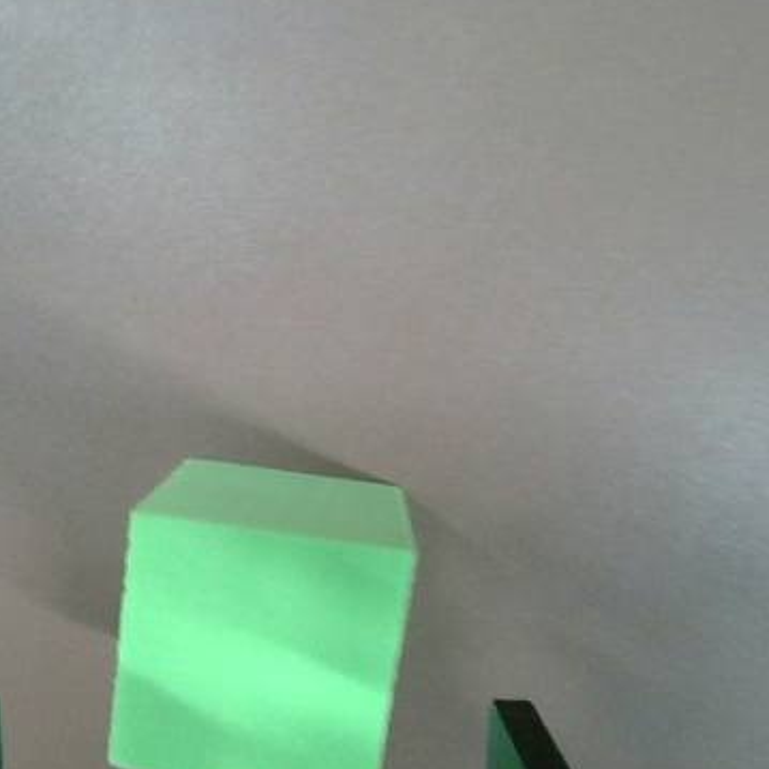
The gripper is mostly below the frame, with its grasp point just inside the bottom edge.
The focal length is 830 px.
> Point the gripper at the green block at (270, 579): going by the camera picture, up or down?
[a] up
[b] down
a
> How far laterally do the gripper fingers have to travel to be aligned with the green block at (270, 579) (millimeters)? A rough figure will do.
right by 5 millimetres
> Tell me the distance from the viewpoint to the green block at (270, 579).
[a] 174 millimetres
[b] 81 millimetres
a
